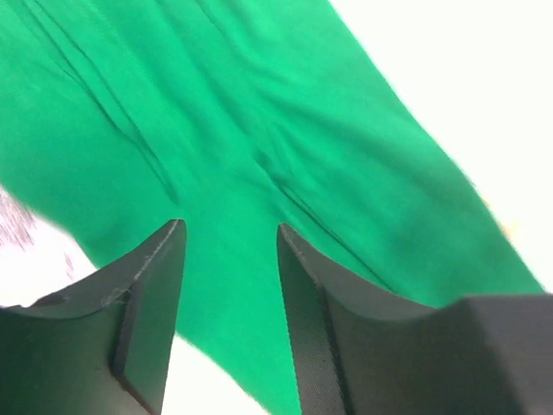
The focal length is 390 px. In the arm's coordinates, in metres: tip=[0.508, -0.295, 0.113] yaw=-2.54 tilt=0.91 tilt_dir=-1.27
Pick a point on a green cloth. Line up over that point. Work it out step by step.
Green cloth: pixel (135, 86)
Going straight down, the gripper lands at: (176, 209)
Gap right in the image ≈ -0.025 m
Gap up in the image ≈ 0.070 m
Image right, in the arm's axes = (cos(yaw), sin(yaw)) = (cos(-2.54), sin(-2.54)) = (-0.824, -0.566)
Image up, in the arm's axes = (-sin(yaw), cos(yaw)) = (0.566, -0.824)
Move = gap right × image right + gap up × image up = -0.025 × (-0.824, -0.566) + 0.070 × (0.566, -0.824) = (0.060, -0.044) m
Goal = tip + move = (0.508, -0.295) + (0.060, -0.044) = (0.568, -0.339) m
Length of the move = √(0.060² + (-0.044)²) = 0.074 m
Lined up before moving (within 0.02 m)? 0.074 ≥ 0.02, so no
